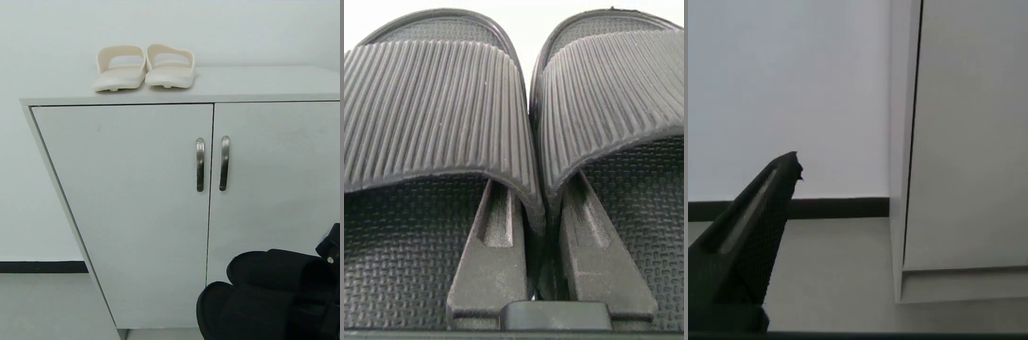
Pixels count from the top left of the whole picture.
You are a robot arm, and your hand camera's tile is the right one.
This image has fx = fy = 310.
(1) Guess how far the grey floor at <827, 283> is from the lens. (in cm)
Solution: approximately 69.0 cm
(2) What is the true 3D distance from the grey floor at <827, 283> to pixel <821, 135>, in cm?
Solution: approximately 32.1 cm
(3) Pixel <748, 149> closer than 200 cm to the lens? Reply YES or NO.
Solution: YES
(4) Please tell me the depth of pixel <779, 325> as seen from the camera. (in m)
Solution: approximately 0.630 m
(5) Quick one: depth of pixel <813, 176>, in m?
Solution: approximately 0.739 m
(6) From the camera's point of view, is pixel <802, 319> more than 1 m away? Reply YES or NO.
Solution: NO
